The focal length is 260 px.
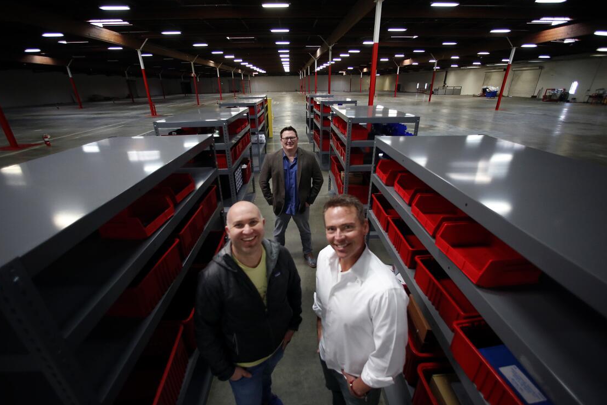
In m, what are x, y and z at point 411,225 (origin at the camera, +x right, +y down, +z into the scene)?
(0.85, 0.18, 2.09)

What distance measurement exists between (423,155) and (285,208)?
209cm

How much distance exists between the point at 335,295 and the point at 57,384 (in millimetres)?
1251

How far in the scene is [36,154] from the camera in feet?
27.3

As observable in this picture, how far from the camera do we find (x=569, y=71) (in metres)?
24.1

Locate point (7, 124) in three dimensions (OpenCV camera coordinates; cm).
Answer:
(-1032, -271, 886)

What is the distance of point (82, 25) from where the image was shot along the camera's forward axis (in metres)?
10.6

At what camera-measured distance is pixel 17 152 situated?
8.67 meters

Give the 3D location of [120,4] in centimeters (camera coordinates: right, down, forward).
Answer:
(-657, -710, 914)

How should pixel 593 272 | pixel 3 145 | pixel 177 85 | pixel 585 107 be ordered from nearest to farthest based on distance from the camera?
pixel 593 272
pixel 3 145
pixel 585 107
pixel 177 85

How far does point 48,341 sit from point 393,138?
2936 millimetres

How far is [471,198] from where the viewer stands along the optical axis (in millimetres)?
1318

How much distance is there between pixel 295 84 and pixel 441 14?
141 feet

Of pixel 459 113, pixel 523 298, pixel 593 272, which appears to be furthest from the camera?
pixel 459 113

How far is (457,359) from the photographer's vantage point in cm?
150

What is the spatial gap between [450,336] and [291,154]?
2.65 meters

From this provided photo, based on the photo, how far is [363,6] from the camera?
904cm

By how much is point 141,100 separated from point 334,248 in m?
40.6

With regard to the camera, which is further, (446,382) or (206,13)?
(206,13)

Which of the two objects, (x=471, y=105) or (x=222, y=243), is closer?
(x=222, y=243)

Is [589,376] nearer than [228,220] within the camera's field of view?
Yes

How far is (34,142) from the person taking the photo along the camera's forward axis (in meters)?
10.0

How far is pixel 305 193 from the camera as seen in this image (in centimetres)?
362
